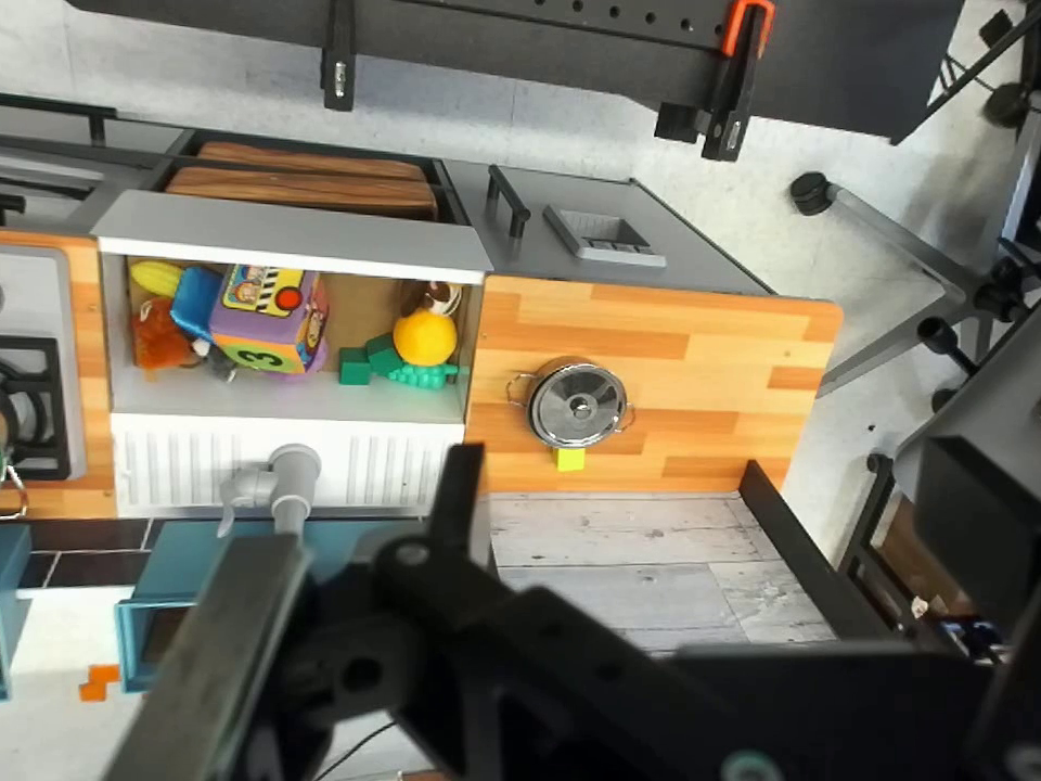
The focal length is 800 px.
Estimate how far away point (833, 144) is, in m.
1.381
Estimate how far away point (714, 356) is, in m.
0.791
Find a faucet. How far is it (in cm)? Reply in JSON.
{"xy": [295, 475], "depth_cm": 70.6}
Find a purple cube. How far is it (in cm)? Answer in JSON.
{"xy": [262, 324], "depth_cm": 66.3}
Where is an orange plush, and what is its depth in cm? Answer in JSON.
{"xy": [163, 337], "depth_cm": 74.0}
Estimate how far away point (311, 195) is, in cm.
85.1
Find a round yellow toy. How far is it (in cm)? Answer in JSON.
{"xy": [424, 337], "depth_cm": 76.4}
